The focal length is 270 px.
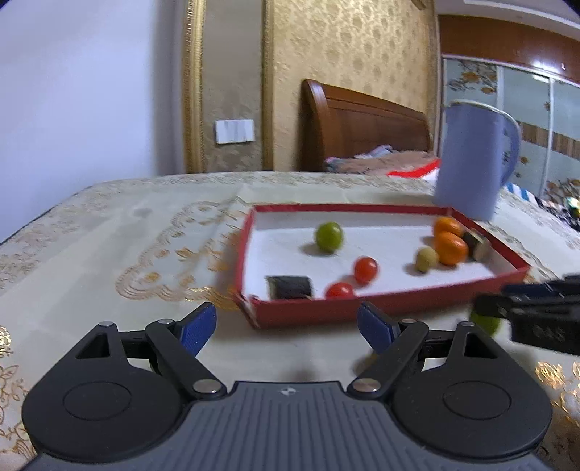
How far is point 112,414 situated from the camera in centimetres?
4.2

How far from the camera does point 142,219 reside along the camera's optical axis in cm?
39.7

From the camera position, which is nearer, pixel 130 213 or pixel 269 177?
pixel 130 213

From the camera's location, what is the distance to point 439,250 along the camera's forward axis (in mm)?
285

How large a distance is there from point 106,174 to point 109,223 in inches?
20.88

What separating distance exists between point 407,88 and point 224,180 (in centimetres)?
218.7

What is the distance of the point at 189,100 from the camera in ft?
2.608

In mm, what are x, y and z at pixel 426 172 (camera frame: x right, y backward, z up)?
(801, -1384, 395)

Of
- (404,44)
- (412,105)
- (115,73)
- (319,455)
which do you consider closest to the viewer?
(319,455)

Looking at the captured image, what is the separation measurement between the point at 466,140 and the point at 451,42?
11.527 feet

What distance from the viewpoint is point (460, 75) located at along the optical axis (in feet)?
8.152

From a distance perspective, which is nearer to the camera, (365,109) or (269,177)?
(269,177)

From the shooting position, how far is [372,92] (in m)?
1.608

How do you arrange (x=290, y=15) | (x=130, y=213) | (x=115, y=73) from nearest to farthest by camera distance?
(x=130, y=213) < (x=115, y=73) < (x=290, y=15)

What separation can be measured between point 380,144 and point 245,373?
1.749m

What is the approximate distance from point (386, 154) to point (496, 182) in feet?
3.854

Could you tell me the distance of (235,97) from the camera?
0.927 metres

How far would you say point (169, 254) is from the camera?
303 mm

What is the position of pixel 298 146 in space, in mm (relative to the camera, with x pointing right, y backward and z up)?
(55, -1297, 473)

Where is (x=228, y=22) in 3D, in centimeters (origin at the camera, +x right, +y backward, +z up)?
(-22.7, -76.9, 83.8)

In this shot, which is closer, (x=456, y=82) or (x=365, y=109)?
(x=365, y=109)

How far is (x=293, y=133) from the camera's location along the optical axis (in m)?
1.245

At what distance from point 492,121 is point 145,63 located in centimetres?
103.2
